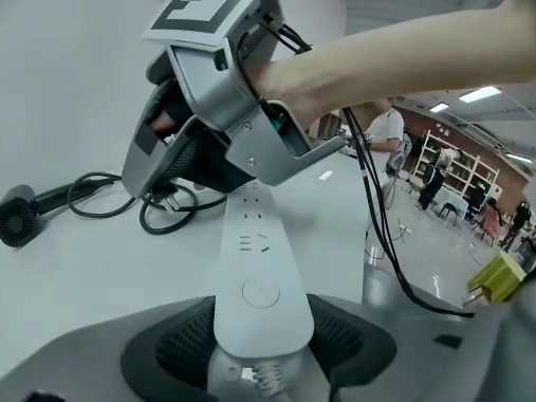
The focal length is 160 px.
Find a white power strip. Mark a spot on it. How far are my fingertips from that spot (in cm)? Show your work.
Where the fingertips would meet: pixel (273, 293), depth ≈ 11.0 cm
White power strip: pixel (260, 268), depth ≈ 9.8 cm
Ahead = object depth − fingertip depth = 9.8 − 11.0 = -1.2 cm
Right of the fingertips ≈ -0.9 cm
Down from the fingertips ≈ -2.3 cm
Straight-line distance = √(ahead² + right² + down²) = √((-1.2)² + (-0.9)² + (-2.3)²) = 2.7 cm
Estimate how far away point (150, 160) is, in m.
0.106
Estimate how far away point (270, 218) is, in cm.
13.0
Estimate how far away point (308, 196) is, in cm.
25.8
